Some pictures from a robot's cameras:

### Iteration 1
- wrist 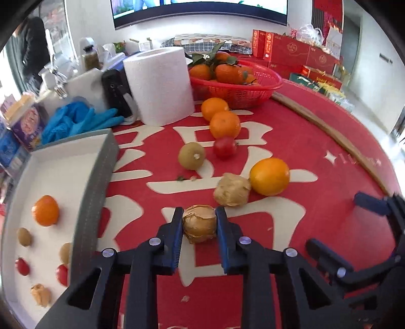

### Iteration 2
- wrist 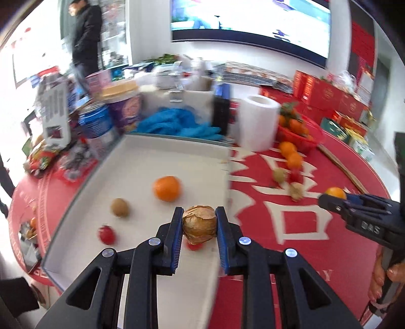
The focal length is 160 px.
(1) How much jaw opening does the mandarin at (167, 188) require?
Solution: 4 centimetres.
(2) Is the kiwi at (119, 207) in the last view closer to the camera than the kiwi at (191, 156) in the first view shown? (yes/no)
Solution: No.
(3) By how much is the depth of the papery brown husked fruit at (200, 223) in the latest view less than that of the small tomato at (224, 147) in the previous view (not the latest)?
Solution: 5 centimetres.
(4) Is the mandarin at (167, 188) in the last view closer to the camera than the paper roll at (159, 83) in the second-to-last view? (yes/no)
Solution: No.
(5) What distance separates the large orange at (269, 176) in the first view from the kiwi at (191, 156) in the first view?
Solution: 7 centimetres.
